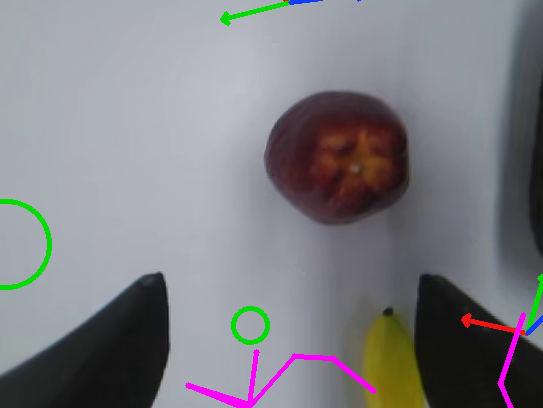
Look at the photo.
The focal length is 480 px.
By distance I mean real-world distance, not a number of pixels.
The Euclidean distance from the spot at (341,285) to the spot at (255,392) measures 8.0 centimeters.
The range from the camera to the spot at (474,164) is 25.4 centimeters.
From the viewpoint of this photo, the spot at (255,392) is 28.1 centimeters away.
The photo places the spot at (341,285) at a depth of 26.9 centimeters.
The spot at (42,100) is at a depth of 25.5 centimeters.
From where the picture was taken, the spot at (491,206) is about 25.7 centimeters away.
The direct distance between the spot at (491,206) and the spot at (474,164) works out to 2.5 centimeters.
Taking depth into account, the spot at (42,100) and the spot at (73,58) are 2.8 centimeters apart.
